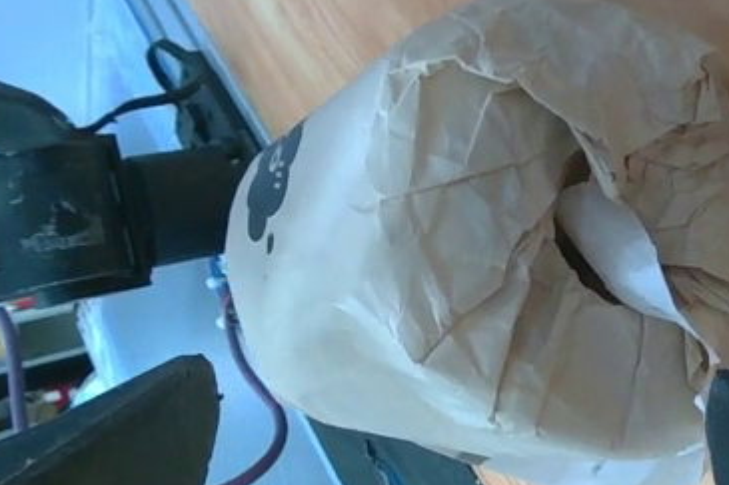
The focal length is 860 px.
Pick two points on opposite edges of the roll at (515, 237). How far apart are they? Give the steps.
True size ≈ 10.7 cm
Opposite edges: (452, 456), (584, 0)
Size in the image = √((584 − 452)² + (456 − 0)²) = 475 px
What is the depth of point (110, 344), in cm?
89.6
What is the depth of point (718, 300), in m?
0.197
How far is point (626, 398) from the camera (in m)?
0.184
